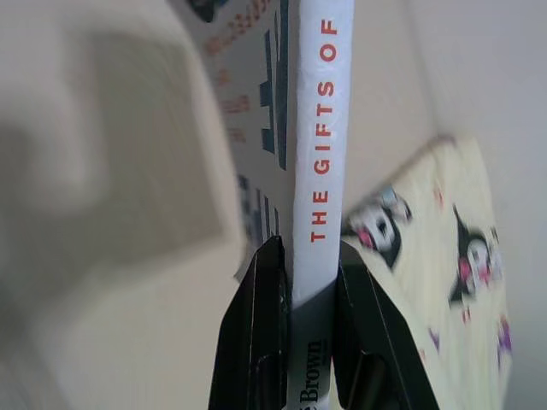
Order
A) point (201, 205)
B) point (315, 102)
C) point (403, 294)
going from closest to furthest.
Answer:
point (315, 102) → point (201, 205) → point (403, 294)

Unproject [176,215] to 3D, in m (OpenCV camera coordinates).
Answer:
(-0.092, 0.014, 0.332)

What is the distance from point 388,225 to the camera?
51.1cm

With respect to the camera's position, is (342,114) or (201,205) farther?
(201,205)

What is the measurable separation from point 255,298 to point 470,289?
69.4cm

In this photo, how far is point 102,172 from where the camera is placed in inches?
11.57

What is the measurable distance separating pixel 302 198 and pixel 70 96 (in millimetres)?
285

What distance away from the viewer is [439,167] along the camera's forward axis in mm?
674

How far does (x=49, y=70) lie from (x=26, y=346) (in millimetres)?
216

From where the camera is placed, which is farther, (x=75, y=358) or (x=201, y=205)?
(x=201, y=205)

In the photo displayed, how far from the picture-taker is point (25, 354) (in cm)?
26.6

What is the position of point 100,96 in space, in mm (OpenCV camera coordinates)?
(-148, -90, 298)

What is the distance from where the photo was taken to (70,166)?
27.9 cm

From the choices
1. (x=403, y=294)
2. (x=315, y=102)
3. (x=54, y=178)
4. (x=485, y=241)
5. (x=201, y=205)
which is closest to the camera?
(x=315, y=102)

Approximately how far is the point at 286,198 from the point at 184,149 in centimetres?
28.7

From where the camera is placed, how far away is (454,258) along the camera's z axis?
0.603m

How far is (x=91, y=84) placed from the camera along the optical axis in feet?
0.966

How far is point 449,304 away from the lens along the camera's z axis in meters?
0.577

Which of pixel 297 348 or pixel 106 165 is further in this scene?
pixel 106 165

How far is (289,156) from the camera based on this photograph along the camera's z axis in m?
0.073

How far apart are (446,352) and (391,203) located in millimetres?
254

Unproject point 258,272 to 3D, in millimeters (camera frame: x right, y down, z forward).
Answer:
(-3, 16, 79)

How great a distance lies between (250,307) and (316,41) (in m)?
0.054
